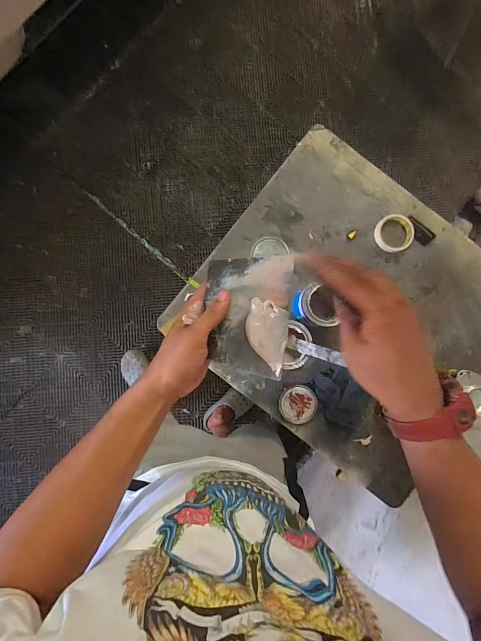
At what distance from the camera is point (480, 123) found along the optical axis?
4.775ft

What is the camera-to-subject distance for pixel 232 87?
1.481 m

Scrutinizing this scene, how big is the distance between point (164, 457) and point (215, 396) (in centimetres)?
76.9

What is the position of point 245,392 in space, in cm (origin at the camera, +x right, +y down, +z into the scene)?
(1.4, 18.3, 81.6)

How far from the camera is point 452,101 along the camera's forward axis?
4.989 feet

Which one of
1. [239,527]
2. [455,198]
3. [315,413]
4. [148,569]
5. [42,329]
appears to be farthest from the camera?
[455,198]

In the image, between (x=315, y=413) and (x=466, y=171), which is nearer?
(x=315, y=413)

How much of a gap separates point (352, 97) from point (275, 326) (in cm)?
156.9

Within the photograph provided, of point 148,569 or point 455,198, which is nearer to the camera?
point 148,569

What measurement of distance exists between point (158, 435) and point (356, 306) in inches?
21.54

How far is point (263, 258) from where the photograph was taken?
380 millimetres

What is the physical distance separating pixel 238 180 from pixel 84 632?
5.028 ft

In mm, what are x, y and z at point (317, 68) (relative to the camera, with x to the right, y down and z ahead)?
(355, -1159, 1489)

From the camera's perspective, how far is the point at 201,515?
1.173 ft

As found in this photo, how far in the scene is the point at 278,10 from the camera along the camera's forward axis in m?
1.460

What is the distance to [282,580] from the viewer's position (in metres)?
0.290

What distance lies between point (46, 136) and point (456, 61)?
181.1 cm

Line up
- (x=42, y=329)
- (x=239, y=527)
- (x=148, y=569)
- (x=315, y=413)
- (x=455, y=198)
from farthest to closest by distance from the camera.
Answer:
(x=455, y=198) → (x=42, y=329) → (x=315, y=413) → (x=239, y=527) → (x=148, y=569)

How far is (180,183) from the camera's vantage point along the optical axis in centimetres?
146.6

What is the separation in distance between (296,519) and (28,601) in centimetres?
27.2

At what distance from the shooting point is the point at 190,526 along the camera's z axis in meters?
0.344

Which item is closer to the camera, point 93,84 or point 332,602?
point 332,602

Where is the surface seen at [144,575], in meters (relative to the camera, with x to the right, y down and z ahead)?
(-0.078, 0.208, 0.264)
